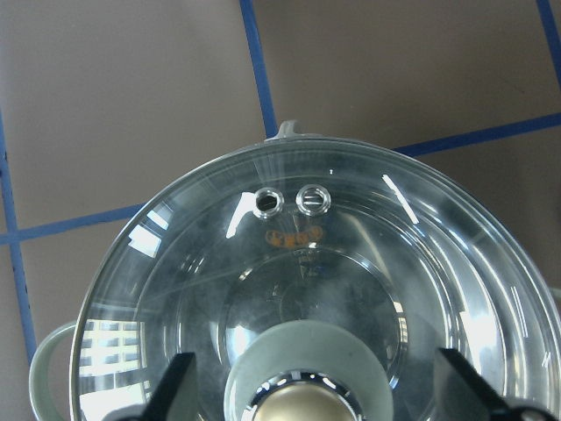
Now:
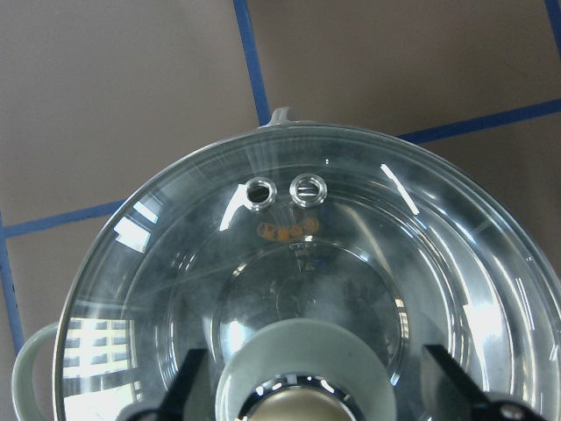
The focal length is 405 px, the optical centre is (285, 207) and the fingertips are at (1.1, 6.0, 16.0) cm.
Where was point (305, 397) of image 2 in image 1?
[308, 392]
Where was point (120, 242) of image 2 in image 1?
[134, 248]
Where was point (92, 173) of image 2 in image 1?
[105, 179]
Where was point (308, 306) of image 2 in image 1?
[311, 310]
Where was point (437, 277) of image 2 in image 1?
[435, 284]
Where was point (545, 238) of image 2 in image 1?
[538, 249]
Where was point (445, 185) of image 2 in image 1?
[442, 196]
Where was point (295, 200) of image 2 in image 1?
[301, 209]
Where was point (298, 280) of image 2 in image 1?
[301, 285]
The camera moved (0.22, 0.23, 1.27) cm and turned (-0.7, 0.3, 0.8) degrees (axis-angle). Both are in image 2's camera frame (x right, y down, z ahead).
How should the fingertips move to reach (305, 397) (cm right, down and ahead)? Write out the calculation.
Match in image 1: (308, 392)
Lens distortion: small
With the camera's turn undone = (308, 392) rotated by (0.7, -0.3, -0.8) degrees = (308, 386)
Disparity in y = 386 - 397 = -11 px
Pixels from centre = 386 - 207 = 179 px
Depth = (focal length × move down - pixels from centre × move ahead) / disparity = (405 × 0.23 - 179 × 1.27) / (-11) = (93.15 - 227.33) / (-11) = -134.18 / (-11) = 12.2 cm
Right of the camera = (x - centre x) × depth / focal length = (305 - 285) × 12.2 / 405 = 0.6 cm
Down from the camera = (y - centre y) × depth / focal length = (397 - 207) × 12.2 / 405 = 5.7 cm
Offset = (right, down, depth) - fingertips = (0.6, 5.7, 12.2) - (1.1, 6.0, 16.0) = (-0.5, -0.3, -3.8) cm
Would closing now pinch that exact spot? maybe
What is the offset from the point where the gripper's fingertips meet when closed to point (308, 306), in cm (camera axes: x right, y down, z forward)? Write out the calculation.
Match in image 1: (311, 310)
Lens distortion: small
With the camera's turn undone = (311, 310) rotated by (0.7, -0.3, -0.8) degrees = (310, 304)
Disparity in x = 310 - 308 = 2 px, too small to triangulate
Depth ≈ 23.3 cm
Right of the camera = (x - centre x) × depth / focal length = (308 - 285) × 23.3 / 405 = 1.3 cm
Down from the camera = (y - centre y) × depth / focal length = (306 - 207) × 23.3 / 405 = 5.7 cm
Offset = (right, down, depth) - fingertips = (1.3, 5.7, 23.3) - (1.1, 6.0, 16.0) = (0.2, -0.3, 7.3) cm
Would closing now pinch that exact spot? no
